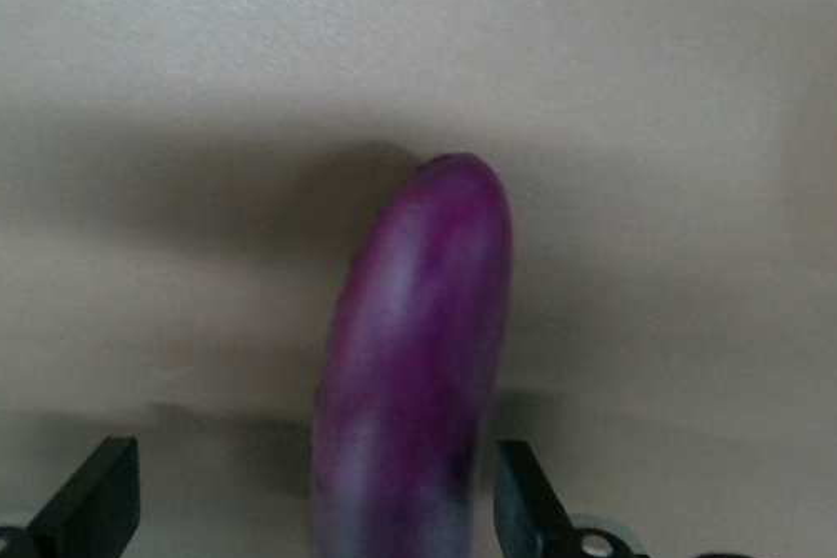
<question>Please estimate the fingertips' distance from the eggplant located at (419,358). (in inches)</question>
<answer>2.2 inches</answer>
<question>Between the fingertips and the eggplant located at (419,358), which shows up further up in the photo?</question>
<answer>the eggplant located at (419,358)</answer>
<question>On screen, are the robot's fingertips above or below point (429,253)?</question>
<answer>below</answer>
